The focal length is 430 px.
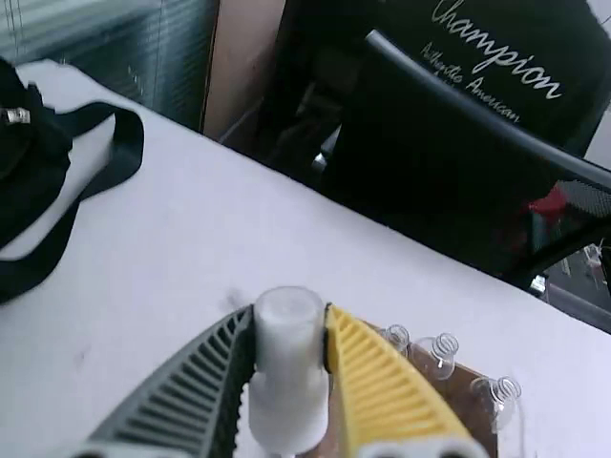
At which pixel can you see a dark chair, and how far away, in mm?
[458, 173], 662 mm

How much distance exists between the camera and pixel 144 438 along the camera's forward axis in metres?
0.078

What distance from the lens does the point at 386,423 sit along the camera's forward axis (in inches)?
3.33

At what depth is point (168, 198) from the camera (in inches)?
21.64

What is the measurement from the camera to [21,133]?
42.7cm

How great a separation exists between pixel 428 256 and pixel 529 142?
7.86 inches

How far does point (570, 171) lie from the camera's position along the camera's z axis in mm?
553

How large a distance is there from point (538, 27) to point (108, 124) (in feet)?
2.258

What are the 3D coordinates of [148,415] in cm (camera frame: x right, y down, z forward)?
(-3.0, 3.5, 8.3)

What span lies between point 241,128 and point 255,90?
0.476ft

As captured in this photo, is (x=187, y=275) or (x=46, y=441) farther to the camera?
(x=187, y=275)

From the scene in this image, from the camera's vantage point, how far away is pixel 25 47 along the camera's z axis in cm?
67.0

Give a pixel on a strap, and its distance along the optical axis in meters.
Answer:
(127, 145), 0.565 meters

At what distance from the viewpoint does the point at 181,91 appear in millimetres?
1136

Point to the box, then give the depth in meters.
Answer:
(464, 382), 0.432 meters

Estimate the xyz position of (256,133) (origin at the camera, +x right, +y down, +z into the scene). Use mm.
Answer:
(-206, -393, 1743)

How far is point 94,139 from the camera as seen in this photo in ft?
1.873

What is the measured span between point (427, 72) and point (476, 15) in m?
0.251

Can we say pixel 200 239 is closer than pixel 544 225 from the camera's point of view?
Yes
